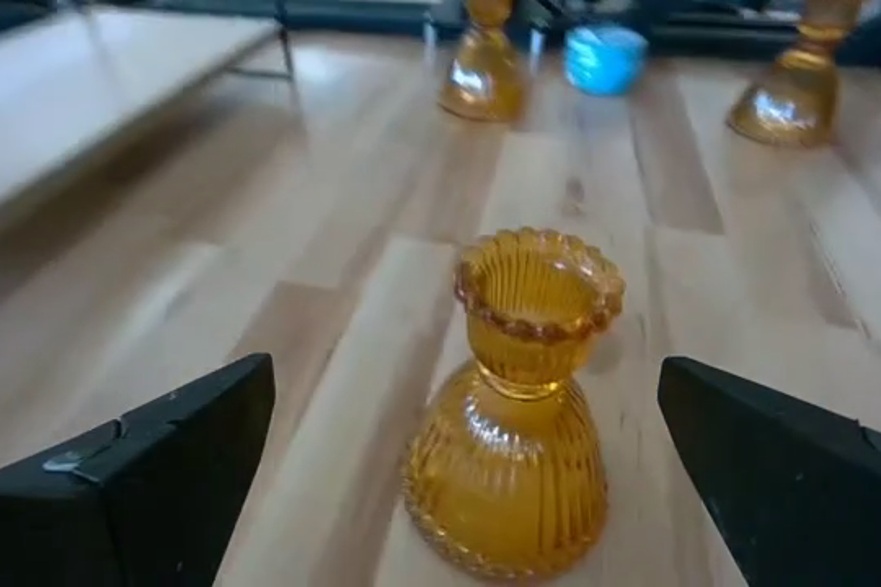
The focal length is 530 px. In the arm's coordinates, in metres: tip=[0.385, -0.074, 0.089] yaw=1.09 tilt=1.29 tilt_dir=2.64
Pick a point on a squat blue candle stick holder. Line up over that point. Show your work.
Squat blue candle stick holder: at (604, 54)
Spot straight below the gripper: below the image
Offset right in the image ≈ 0.142 m
Offset up in the image ≈ 0.390 m
Image right, in the arm's axes = (cos(yaw), sin(yaw)) = (cos(1.09), sin(1.09)) = (0.462, 0.887)
Image up, in the arm's axes = (-sin(yaw), cos(yaw)) = (-0.887, 0.462)
Move = offset right × image right + offset up × image up = 0.142 × (0.462, 0.887) + 0.390 × (-0.887, 0.462) = (-0.280, 0.306) m
Target = tip + move = (0.385, -0.074) + (-0.280, 0.306) = (0.105, 0.232) m
Length of the move = √((-0.280)² + 0.306²) = 0.415 m
Lined up before moving (within 0.02 m)? 0.415 ≥ 0.02, so no
